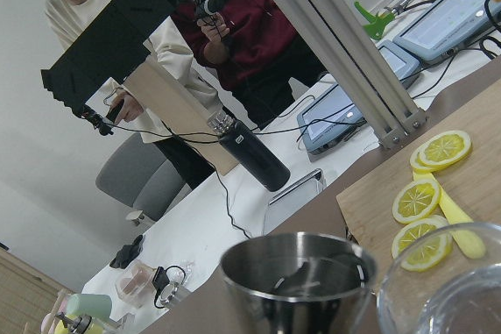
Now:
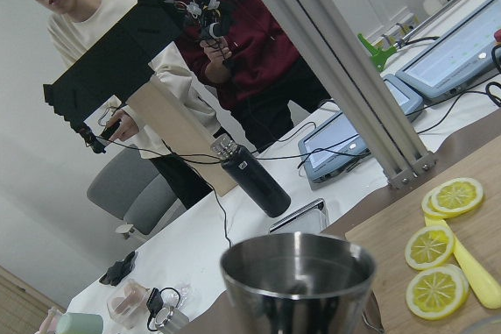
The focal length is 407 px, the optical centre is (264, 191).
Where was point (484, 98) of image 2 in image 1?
[479, 55]
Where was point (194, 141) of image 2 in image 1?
[192, 121]
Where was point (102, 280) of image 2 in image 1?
[111, 264]
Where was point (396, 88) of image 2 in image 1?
[393, 54]
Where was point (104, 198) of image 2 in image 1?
[113, 186]
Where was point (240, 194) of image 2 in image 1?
[241, 172]
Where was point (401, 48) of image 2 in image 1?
[399, 14]
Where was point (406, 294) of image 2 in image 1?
[392, 248]
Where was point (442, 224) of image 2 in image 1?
[429, 177]
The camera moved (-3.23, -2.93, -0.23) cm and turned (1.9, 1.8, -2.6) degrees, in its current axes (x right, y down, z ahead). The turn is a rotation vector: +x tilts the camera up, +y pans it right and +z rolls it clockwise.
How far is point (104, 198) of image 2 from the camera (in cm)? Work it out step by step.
Match in image 1: (113, 186)
Lens distortion: small
With the camera's turn undone = (113, 186) rotated by (-1.9, -1.8, 2.6) degrees = (98, 192)
Shift in x = 98 - 104 = -6 px, too small to triangulate
Depth ~ 223.8 cm
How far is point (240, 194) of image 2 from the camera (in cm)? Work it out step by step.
Match in image 1: (241, 172)
Lens distortion: small
With the camera's turn undone = (241, 172) rotated by (-1.9, -1.8, 2.6) degrees = (229, 184)
Shift in x = 229 - 240 = -11 px
Pixels from centre = 229 - 264 = -35 px
Depth = (focal length * move right - pixels from centre * move ahead) / shift = (407 * (-3.23) - (-35) * (-0.23)) / (-11) = (-1314.61 - 8.05) / (-11) = -1322.66 / (-11) = 120.2 cm
